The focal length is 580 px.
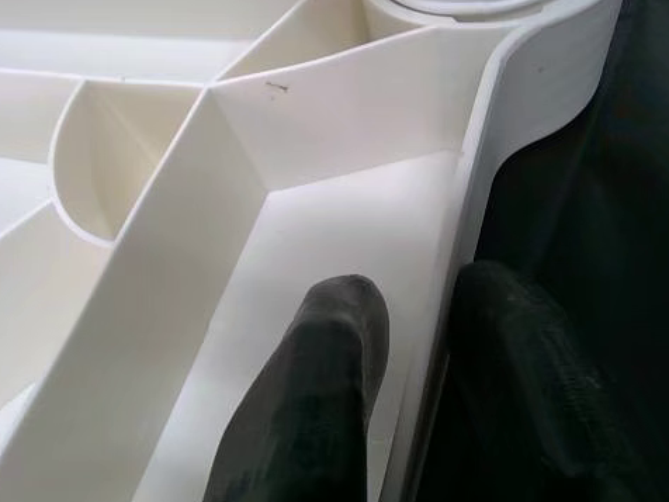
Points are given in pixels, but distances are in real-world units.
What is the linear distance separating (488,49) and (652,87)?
0.052 meters

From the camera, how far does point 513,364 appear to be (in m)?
0.067

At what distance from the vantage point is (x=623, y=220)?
116 millimetres

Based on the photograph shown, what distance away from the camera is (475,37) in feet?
0.344

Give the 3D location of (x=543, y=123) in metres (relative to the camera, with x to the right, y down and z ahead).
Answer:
(0.044, -0.027, 0.120)

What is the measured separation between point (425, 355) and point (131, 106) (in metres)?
0.103

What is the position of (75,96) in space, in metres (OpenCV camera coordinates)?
(-0.061, -0.037, 0.140)

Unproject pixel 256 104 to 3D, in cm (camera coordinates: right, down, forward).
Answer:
(-1.8, -3.4, 13.4)

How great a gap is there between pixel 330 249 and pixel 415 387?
0.206 feet

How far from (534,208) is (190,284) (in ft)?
0.258

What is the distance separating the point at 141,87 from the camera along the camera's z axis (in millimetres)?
140

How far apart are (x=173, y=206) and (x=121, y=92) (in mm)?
38

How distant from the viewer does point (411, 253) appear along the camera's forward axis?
5.14 inches

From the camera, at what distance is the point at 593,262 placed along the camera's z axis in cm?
11.3

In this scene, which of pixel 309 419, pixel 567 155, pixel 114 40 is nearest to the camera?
pixel 309 419

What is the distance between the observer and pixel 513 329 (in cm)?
7.1

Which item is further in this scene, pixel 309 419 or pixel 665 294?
pixel 665 294

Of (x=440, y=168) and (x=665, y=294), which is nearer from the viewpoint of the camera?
(x=665, y=294)

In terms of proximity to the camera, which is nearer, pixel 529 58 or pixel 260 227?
pixel 529 58

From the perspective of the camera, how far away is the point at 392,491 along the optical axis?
7.6 cm

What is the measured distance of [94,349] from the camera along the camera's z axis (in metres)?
0.110

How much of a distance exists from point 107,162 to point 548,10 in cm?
10.8

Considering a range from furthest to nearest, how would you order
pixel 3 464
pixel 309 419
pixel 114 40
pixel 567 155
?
pixel 114 40
pixel 567 155
pixel 3 464
pixel 309 419
